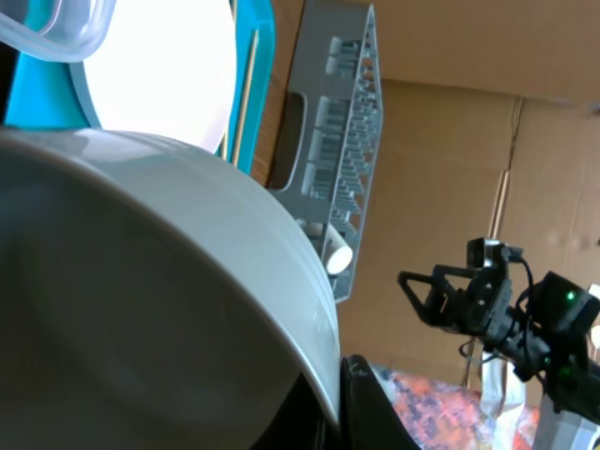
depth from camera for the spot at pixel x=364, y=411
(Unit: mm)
64

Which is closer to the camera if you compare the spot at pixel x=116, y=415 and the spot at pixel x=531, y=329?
spot at pixel x=116, y=415

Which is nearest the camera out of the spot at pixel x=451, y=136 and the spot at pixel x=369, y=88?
spot at pixel x=369, y=88

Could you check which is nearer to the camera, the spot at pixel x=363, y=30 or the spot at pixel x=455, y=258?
spot at pixel x=363, y=30

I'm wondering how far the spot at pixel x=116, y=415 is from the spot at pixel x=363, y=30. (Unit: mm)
605

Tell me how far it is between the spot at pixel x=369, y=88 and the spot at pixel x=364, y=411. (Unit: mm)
941

